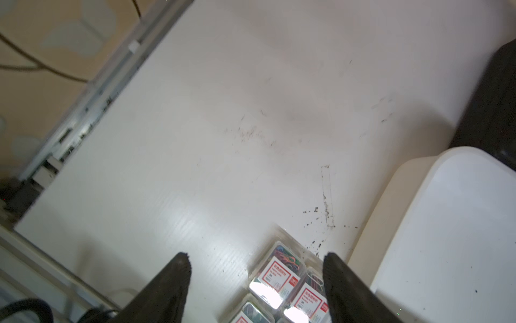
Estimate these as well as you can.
**Need the left-right offset of the rows at x=279, y=272 wrt the fingertips. [millimeters] Return JSON. Positive means right.**
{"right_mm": 28}

**in gripper frame, up/down to the rows at x=279, y=272 (millimeters)? Return JSON. Use signs: + is up.**
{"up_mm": -139}

**What's the remaining forward stroke to the rows at x=279, y=272 (millimeters)? Return JSON.**
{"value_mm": 85}

